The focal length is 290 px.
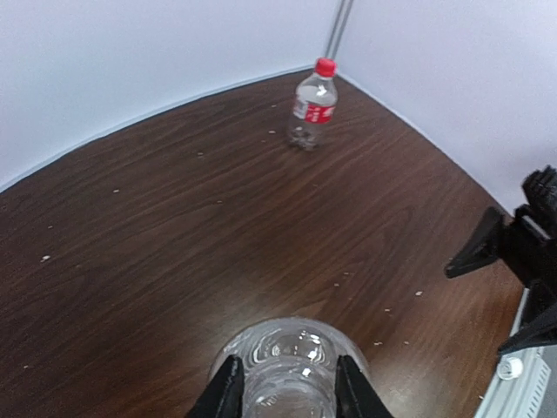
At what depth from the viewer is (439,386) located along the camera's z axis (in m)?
0.29

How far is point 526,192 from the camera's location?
16.4 cm

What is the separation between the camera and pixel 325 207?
42.7 centimetres

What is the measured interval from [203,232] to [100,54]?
1.085 ft

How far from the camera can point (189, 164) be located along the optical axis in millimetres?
426

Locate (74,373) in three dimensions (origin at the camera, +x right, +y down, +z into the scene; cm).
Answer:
(-22.7, 16.6, 22.7)

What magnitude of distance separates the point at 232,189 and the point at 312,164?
14.2 centimetres

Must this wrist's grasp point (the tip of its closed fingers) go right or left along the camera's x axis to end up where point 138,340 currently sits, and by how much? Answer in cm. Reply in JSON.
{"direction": "left", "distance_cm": 16.0}

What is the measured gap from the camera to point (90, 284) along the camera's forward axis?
0.948 ft

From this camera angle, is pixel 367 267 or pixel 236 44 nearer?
pixel 367 267

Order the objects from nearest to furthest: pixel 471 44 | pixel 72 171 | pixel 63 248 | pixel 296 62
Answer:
pixel 63 248, pixel 72 171, pixel 471 44, pixel 296 62

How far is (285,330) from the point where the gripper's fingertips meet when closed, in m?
0.02

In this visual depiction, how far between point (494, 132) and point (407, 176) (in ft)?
0.87

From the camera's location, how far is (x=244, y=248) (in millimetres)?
362

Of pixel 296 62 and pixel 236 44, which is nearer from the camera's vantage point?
pixel 236 44

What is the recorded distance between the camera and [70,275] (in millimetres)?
287

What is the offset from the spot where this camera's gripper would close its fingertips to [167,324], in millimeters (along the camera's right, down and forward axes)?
(-131, 63, 194)

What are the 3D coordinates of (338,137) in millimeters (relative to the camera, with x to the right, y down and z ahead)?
(100, -154, 538)

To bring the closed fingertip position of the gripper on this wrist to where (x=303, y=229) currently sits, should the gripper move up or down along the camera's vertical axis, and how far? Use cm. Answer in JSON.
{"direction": "up", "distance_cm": 3.7}

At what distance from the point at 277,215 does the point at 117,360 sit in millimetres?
272

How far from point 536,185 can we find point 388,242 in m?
0.27

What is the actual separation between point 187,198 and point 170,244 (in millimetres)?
76

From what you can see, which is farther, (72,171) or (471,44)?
(471,44)

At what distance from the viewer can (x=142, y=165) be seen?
1.330 ft

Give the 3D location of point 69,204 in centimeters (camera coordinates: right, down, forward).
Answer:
(-31.1, -2.0, 34.1)

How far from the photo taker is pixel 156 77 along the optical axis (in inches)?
17.88

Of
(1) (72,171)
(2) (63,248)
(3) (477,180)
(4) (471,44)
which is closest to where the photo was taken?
(2) (63,248)
